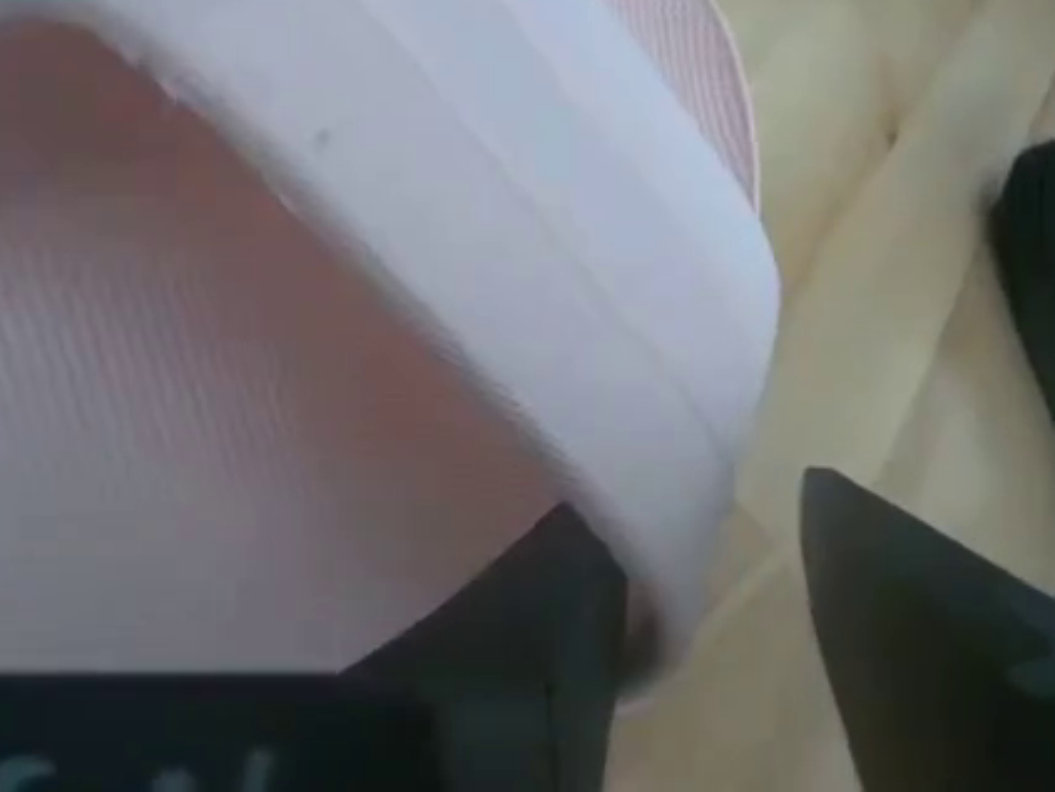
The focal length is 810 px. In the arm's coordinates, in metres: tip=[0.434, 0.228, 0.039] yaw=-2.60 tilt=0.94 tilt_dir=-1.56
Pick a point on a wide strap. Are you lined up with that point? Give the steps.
Wide strap: pixel (603, 442)
Going straight down, the gripper lands at: (564, 540)
Error right in the image ≈ -0.024 m, ignoring height (the point only appears right of the landing spot because of the viewpoint)
Error up in the image ≈ 0.001 m
Image right, in the arm's axes = (cos(yaw), sin(yaw)) = (cos(-2.60), sin(-2.60)) = (-0.857, -0.516)
Image up, in the arm's axes = (-sin(yaw), cos(yaw)) = (0.516, -0.857)
Move = error right · image right + error up · image up = -0.024 · (-0.857, -0.516) + 0.001 · (0.516, -0.857) = (0.021, 0.012) m
New position = tip + move = (0.434, 0.228) + (0.021, 0.012) = (0.455, 0.240) m
Distance to move = √(0.021² + 0.012²) = 0.024 m
Lined up (within 0.02 m)? 0.024 ≥ 0.02, so no
